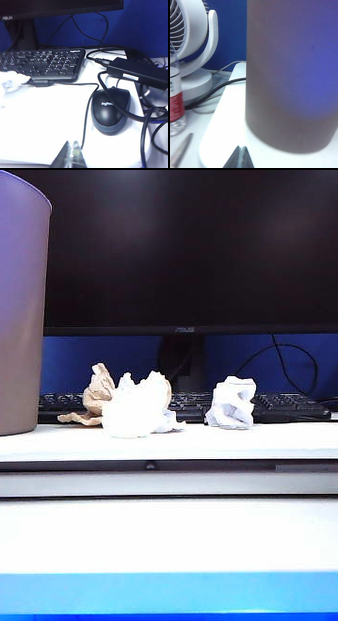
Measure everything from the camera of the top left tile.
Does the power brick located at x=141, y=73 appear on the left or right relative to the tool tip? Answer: right
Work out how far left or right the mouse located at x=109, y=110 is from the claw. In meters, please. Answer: 0.038 meters right
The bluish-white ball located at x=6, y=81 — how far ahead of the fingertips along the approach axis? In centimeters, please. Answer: 25.2 centimeters
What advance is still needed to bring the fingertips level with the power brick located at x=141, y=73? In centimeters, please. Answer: 25.9 centimeters
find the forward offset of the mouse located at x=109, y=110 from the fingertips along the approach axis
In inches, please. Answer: 5.1 inches
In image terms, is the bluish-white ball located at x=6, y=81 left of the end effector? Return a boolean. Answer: true
